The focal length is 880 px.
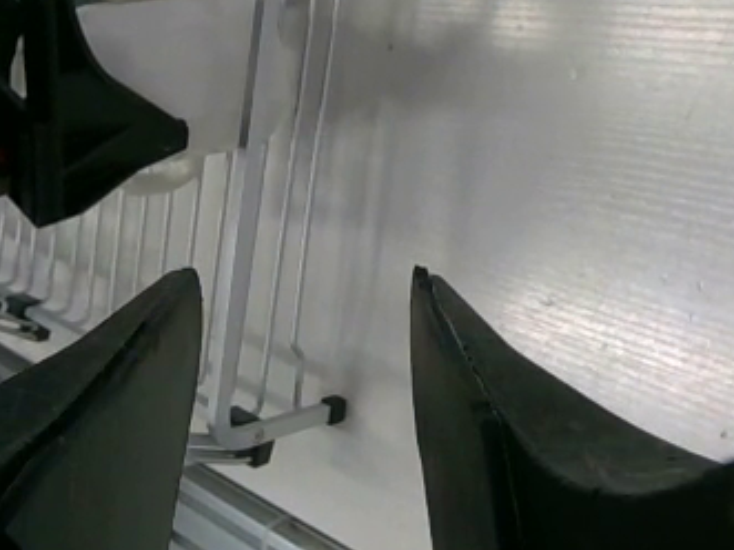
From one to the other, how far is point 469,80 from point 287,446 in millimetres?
246

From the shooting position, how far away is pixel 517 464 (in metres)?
0.07

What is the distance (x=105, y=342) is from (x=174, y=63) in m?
0.30

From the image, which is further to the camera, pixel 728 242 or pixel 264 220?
pixel 264 220

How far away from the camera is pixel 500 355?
106mm

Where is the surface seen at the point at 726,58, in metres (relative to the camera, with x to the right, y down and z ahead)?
(0.148, -0.089, 0.355)

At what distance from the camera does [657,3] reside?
1.212 feet

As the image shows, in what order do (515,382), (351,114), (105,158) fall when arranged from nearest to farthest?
(515,382) < (105,158) < (351,114)

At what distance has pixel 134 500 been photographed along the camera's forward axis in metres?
0.11

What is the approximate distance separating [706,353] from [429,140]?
16.8 centimetres

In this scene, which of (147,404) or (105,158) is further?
(105,158)

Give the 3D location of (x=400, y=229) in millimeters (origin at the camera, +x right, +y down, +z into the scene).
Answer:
(17, -25, 467)

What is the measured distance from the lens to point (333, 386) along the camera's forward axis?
0.51 metres

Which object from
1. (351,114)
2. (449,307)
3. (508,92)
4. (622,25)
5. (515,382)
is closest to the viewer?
(515,382)

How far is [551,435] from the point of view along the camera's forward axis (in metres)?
0.08

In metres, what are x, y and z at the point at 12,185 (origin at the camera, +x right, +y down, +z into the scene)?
(-0.139, -0.035, 0.334)

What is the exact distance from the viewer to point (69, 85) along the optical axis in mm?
313

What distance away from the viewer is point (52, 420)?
0.09 meters

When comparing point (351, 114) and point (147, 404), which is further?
point (351, 114)

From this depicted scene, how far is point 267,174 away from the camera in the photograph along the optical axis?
0.52 metres

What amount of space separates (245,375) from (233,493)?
0.255 feet

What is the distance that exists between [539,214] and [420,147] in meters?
0.08
